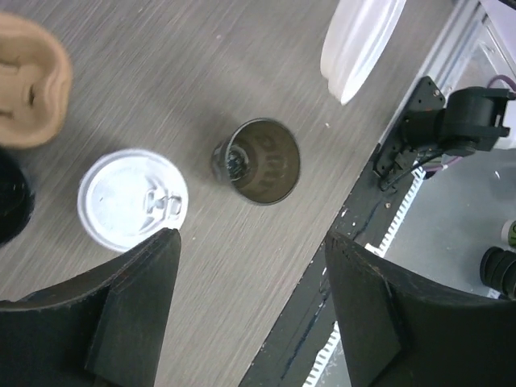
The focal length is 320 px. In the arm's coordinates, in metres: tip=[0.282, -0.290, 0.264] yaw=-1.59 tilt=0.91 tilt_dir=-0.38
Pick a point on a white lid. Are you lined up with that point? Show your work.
White lid: at (133, 193)
Where the gripper would land if lowered vertically: (184, 208)
Error right in the picture ~ -0.042 m
Error up in the picture ~ 0.014 m
Picture right, in the arm's axes = (cos(yaw), sin(yaw)) = (cos(-1.59), sin(-1.59)) = (-0.019, -1.000)
Picture up, in the arm's axes = (-sin(yaw), cos(yaw)) = (1.000, -0.019)
Move = error right * picture right + error up * picture up = -0.042 * (-0.019, -1.000) + 0.014 * (1.000, -0.019) = (0.015, 0.042) m
Goal = tip + move = (0.282, -0.290) + (0.015, 0.042) = (0.297, -0.248) m
Distance to move = sqrt(0.015**2 + 0.042**2) = 0.045 m
Lined up (within 0.02 m)? 0.045 >= 0.02, so no
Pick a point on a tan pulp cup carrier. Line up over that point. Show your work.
Tan pulp cup carrier: at (35, 60)
Where the gripper would land if lowered vertically: (184, 208)
Error right in the picture ~ -0.120 m
Error up in the picture ~ 0.133 m
Picture right, in the arm's axes = (cos(yaw), sin(yaw)) = (cos(-1.59), sin(-1.59)) = (-0.019, -1.000)
Picture up, in the arm's axes = (-sin(yaw), cos(yaw)) = (1.000, -0.019)
Move = error right * picture right + error up * picture up = -0.120 * (-0.019, -1.000) + 0.133 * (1.000, -0.019) = (0.135, 0.117) m
Goal = tip + move = (0.282, -0.290) + (0.135, 0.117) = (0.417, -0.173) m
Distance to move = sqrt(0.135**2 + 0.117**2) = 0.179 m
Already lined up (within 0.02 m)? 0.179 >= 0.02, so no
